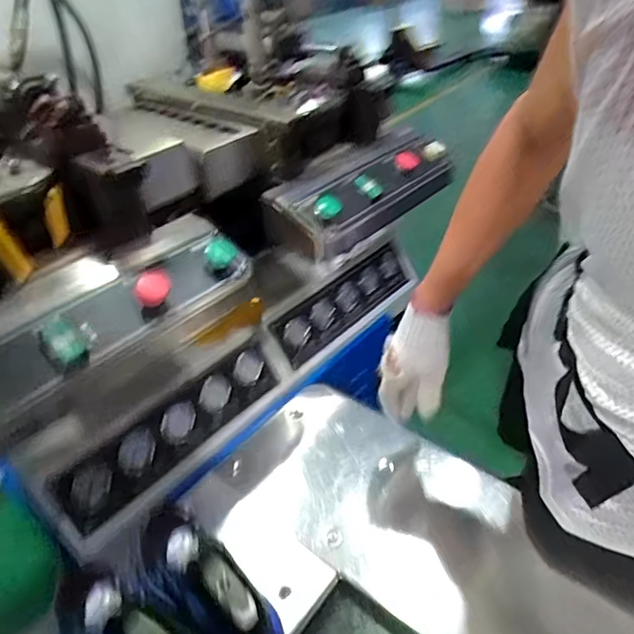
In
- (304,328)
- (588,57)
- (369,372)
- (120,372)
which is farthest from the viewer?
(369,372)

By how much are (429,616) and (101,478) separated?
548mm

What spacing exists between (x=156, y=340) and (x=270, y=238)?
0.511 meters

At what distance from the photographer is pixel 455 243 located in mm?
565

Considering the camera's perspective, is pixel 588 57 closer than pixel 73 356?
Yes

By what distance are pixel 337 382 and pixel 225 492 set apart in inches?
17.41

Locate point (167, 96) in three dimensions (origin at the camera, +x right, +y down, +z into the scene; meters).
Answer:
(-0.322, -0.474, 1.099)

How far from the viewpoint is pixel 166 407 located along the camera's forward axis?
33.86 inches

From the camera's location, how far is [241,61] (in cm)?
117.3

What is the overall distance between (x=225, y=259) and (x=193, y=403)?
0.296 metres

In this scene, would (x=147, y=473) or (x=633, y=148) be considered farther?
(x=147, y=473)

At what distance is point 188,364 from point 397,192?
490 millimetres

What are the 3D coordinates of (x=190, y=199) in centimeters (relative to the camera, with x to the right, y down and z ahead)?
(-21.4, -20.0, 86.8)

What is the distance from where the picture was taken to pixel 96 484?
76.8cm

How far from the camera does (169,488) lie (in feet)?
2.727

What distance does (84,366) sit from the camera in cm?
57.6

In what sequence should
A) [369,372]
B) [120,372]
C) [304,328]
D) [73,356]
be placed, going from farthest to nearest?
[369,372]
[304,328]
[120,372]
[73,356]

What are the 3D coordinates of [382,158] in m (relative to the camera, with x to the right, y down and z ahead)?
(0.130, -0.312, 1.008)

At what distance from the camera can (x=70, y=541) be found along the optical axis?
0.733 meters

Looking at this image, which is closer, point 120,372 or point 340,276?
point 120,372

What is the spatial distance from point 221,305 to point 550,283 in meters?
0.426

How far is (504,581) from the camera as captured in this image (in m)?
0.849

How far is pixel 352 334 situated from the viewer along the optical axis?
3.674 ft
